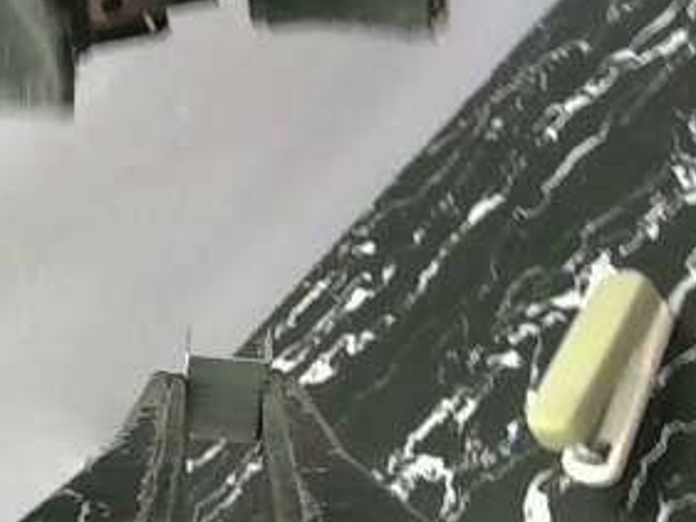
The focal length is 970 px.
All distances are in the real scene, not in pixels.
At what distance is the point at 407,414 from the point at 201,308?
255mm

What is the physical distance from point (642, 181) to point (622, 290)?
0.122 meters

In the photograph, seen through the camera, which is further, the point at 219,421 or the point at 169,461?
the point at 219,421

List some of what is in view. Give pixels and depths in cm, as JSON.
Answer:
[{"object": "small silver strip", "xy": [229, 394], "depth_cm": 14.6}]

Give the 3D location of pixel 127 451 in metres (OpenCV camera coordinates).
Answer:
(-0.025, 0.021, 0.106)

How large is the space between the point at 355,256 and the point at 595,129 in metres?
0.197

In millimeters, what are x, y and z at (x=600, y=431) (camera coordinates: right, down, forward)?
(122, 84, 487)

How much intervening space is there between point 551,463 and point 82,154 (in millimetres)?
407

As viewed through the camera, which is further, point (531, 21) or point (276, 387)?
point (531, 21)

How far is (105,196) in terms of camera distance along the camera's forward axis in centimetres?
73.1

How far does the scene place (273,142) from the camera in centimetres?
77.1

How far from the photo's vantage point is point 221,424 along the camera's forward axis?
0.146 m

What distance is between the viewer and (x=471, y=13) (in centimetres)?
80.2

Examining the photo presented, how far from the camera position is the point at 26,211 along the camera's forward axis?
712 mm

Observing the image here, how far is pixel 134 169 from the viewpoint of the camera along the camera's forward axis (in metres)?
0.733

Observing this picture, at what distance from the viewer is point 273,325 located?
75.7cm

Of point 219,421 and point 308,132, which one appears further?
point 308,132

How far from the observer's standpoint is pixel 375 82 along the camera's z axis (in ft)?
2.581
